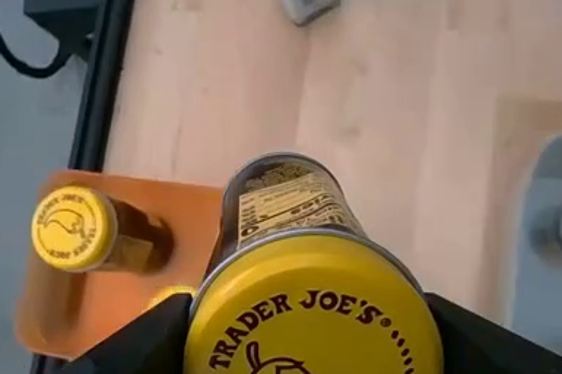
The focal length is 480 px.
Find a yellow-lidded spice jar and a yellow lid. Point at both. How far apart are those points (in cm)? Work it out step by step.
Yellow-lidded spice jar: at (94, 234), depth: about 26.5 cm
Yellow lid: at (314, 352), depth: about 8.3 cm
Offset across the image: about 10.6 cm
Depth offset = 26.5 - 8.3 = 18.2 cm
Straight-line distance = sqrt(offset across the image^2 + depth offset^2) = sqrt(10.6^2 + 18.2^2) = 21.1 cm
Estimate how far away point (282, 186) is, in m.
0.135
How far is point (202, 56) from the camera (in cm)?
38.4
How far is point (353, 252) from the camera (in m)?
0.081
